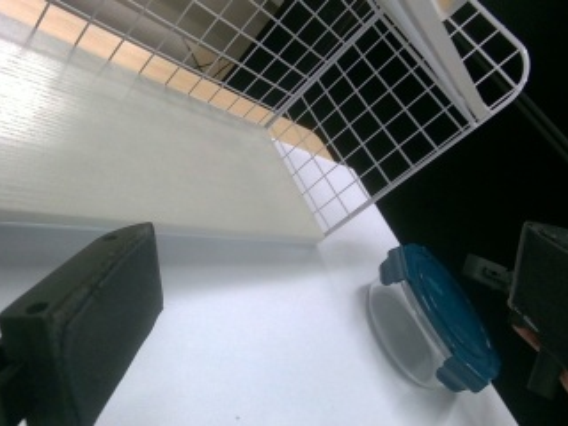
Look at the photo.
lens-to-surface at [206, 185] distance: 296 mm.
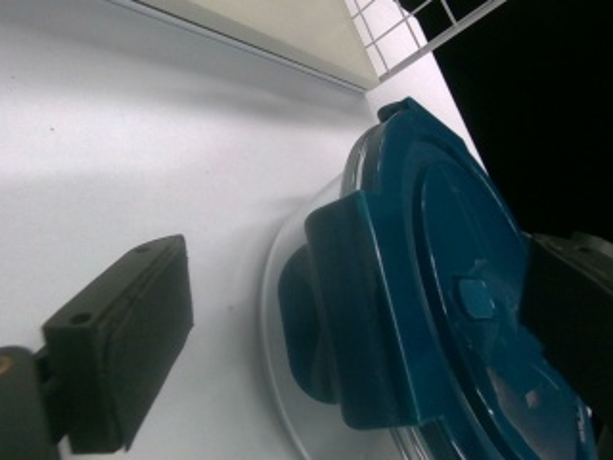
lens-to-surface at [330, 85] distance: 265 mm.
